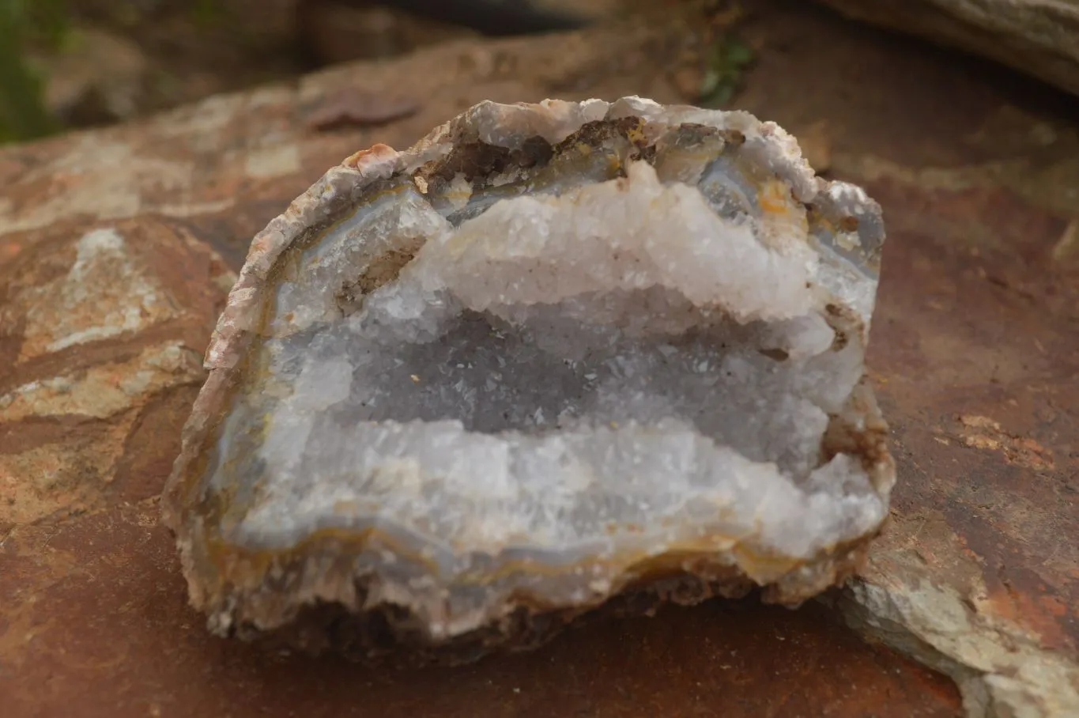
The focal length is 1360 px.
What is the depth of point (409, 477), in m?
0.172
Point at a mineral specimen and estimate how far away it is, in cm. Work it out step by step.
Location: (537, 383)
Opposite edges: (169, 496), (877, 281)
Size in pixels = √((877 - 169)² + (496 - 281)²) = 740 px
True size ≈ 10.0 cm
Depth = focal length × true size / size in pixels = 1360 × 10.0 / 740 = 18.4 cm
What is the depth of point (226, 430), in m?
0.185
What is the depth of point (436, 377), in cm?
18.9
